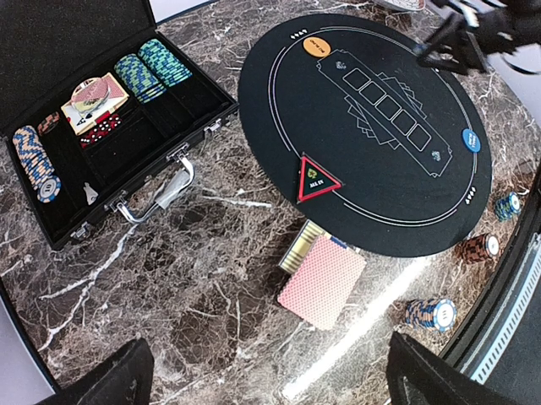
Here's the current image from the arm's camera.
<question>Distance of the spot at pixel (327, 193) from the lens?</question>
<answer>about 37.0 cm</answer>
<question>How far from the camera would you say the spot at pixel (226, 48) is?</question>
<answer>about 42.7 cm</answer>
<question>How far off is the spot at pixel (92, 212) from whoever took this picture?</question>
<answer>about 29.4 cm</answer>
